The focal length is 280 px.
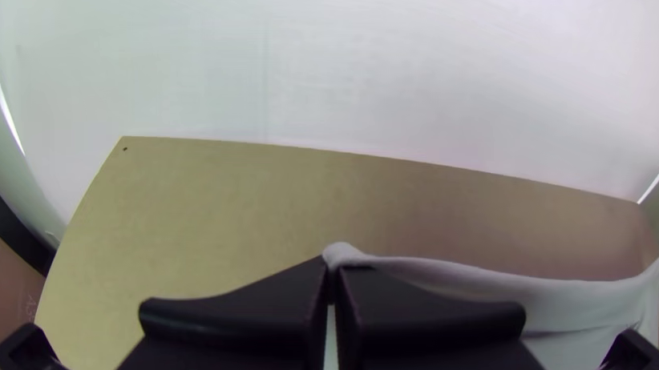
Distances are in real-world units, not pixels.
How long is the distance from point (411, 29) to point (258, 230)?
0.25 m

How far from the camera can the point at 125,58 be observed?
0.24 metres

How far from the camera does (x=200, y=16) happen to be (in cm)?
21.8

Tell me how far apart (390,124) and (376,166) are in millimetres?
54

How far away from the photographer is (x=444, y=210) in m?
0.29

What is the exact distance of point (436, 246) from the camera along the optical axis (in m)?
0.26

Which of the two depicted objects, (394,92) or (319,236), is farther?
(394,92)

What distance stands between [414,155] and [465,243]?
13.9cm

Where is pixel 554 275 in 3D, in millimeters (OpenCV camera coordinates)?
(277, 112, 243)

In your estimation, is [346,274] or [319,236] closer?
[346,274]

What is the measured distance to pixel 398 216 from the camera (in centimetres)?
27.9

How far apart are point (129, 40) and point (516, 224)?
1.699 ft

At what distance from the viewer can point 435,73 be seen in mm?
270

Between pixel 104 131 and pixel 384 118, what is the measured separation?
0.40 meters

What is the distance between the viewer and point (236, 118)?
1.028 feet

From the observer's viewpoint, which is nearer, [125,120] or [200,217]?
[200,217]

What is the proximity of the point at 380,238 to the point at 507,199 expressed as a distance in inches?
7.93

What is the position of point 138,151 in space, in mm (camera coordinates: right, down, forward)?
(-246, -44, 294)

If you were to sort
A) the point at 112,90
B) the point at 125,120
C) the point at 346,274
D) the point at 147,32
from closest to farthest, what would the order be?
the point at 346,274 → the point at 147,32 → the point at 112,90 → the point at 125,120

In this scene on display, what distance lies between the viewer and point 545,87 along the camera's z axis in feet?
0.87

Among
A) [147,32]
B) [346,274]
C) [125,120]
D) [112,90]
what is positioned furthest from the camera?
[125,120]

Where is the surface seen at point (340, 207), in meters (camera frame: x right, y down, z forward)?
(0.011, 0.023, 0.277)

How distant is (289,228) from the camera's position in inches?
10.00
